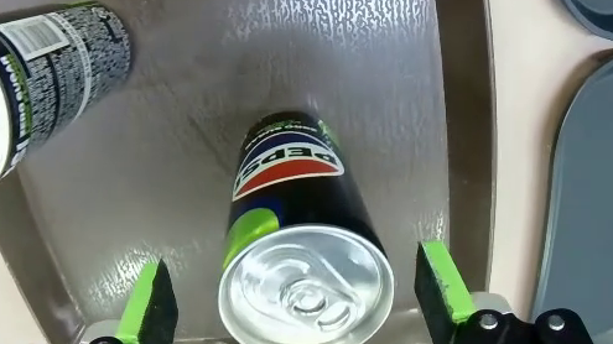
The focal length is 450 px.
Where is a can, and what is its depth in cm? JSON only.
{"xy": [307, 280], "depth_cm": 12.0}
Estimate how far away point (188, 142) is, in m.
0.23
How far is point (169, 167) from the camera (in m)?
0.24
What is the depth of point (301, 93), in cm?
22.4
